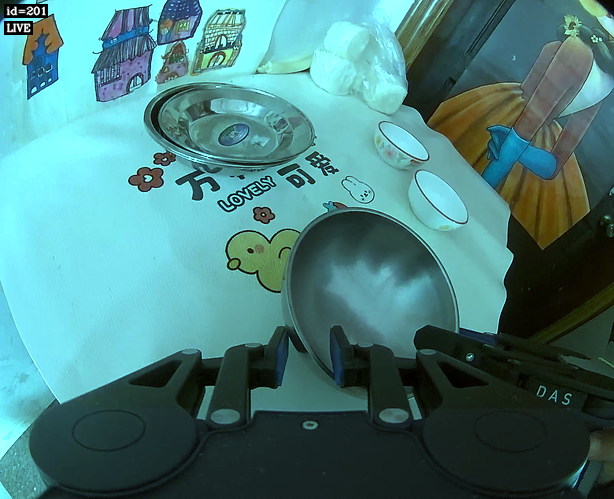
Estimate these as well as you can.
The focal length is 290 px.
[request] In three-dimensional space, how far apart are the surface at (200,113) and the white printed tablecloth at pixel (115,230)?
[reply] Roughly 166 mm.
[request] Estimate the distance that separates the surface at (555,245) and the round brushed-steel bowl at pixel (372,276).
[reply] Roughly 974 mm.
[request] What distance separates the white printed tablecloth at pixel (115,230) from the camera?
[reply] Roughly 174 mm.
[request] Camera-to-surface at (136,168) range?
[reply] Roughly 208 mm.
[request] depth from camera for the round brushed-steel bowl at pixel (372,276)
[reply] Roughly 197 mm.
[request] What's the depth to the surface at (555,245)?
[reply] Roughly 724 mm.
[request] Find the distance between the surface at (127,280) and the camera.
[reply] Roughly 161 mm.
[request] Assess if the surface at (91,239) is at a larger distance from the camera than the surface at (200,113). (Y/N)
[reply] N.
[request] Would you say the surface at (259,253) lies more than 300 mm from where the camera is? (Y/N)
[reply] N.
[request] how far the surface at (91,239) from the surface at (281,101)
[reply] Roughly 253 mm.
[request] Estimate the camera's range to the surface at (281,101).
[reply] Roughly 298 mm.
